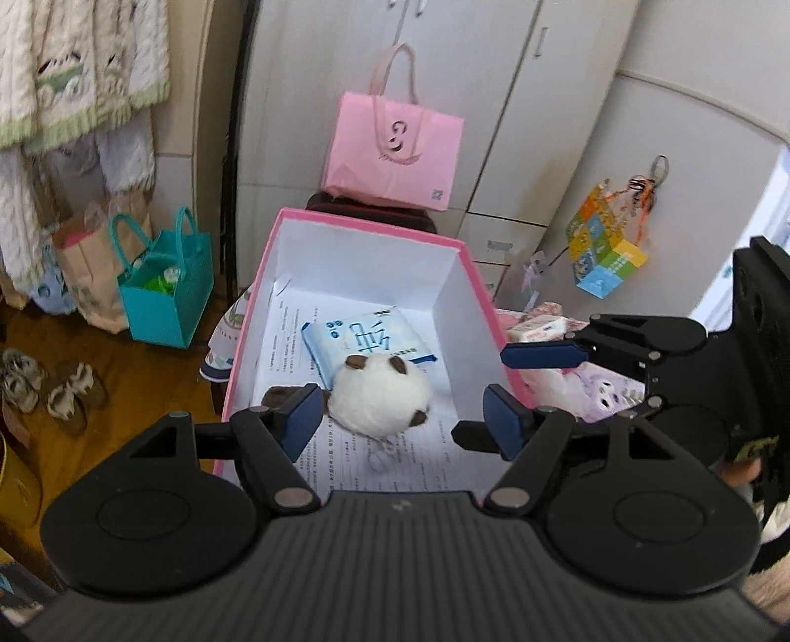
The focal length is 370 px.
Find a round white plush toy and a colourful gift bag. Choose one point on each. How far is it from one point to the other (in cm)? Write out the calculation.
Round white plush toy: at (382, 395), depth ≈ 27.9 cm
Colourful gift bag: at (160, 317), depth ≈ 77.4 cm
Gap across the image ≈ 57.7 cm
Depth gap = 77.4 − 27.9 = 49.5 cm
Straight-line distance = √(gap across the image² + depth gap²) = √(57.7² + 49.5²) = 76.0 cm
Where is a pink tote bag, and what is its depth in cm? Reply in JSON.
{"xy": [393, 154], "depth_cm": 85.3}
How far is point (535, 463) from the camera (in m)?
0.071
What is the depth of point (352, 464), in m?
0.288
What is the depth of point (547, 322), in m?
0.450
